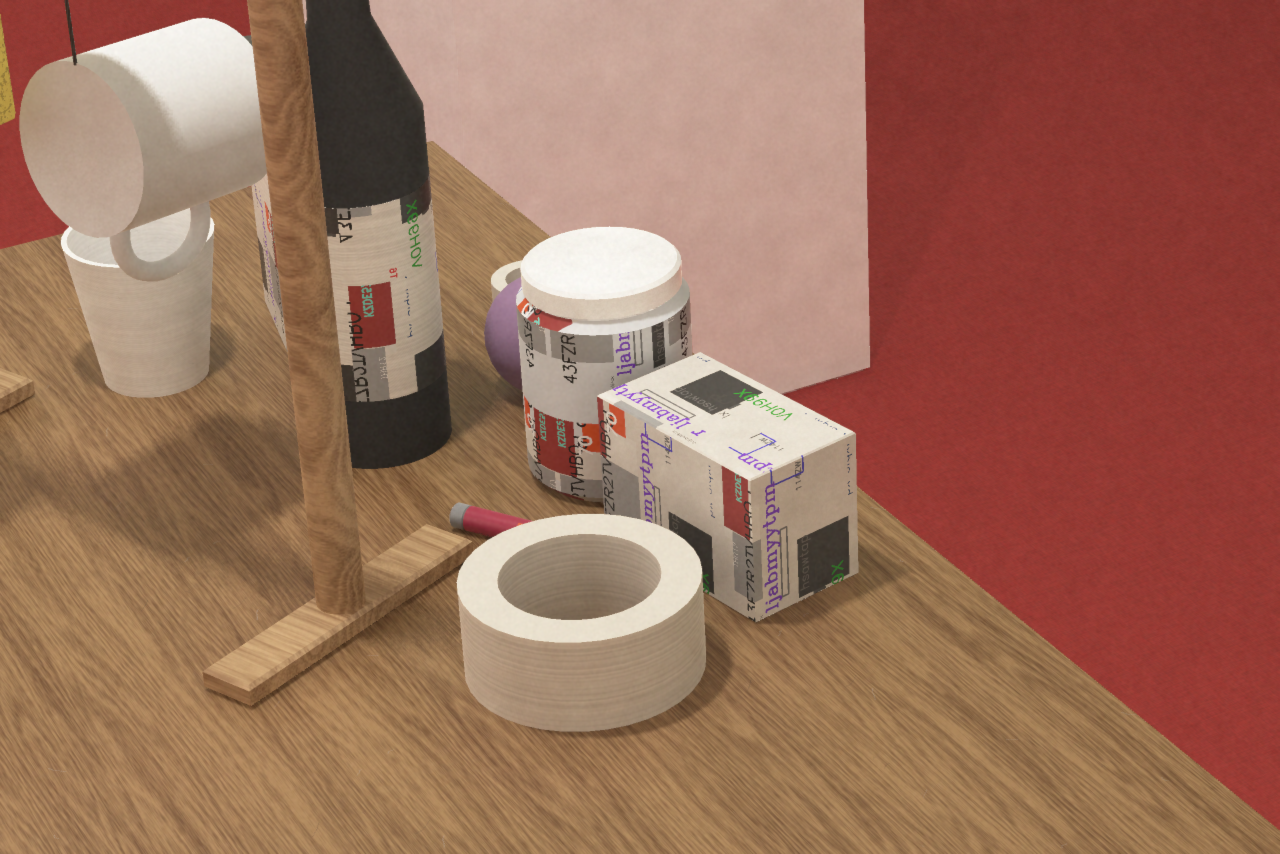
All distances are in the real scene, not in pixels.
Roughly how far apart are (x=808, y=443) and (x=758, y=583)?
0.070m

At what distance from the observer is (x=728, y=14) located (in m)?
2.932

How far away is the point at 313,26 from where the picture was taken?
1.603 meters

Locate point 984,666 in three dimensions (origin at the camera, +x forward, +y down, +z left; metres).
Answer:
(1.501, 0.111, -0.160)

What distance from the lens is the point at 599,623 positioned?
1.460m

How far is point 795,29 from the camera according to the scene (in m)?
2.973

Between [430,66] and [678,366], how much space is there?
132.1cm

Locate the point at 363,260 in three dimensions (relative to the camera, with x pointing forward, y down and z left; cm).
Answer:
(163.5, -8.4, 14.0)

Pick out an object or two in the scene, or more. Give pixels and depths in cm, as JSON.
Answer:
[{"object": "cup", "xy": [145, 316], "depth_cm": 174.4}, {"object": "mug", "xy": [145, 135], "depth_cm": 150.4}]

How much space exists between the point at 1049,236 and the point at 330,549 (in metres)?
2.000

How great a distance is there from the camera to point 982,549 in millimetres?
2876

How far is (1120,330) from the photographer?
323.0 cm

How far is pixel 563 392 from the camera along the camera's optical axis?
162.0cm

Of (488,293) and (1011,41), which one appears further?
(1011,41)

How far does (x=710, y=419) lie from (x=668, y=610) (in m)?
0.127

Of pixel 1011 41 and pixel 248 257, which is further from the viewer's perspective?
pixel 1011 41

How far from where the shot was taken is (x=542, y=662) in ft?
4.775

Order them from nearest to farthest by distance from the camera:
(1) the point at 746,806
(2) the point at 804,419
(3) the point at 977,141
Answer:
(1) the point at 746,806 → (2) the point at 804,419 → (3) the point at 977,141
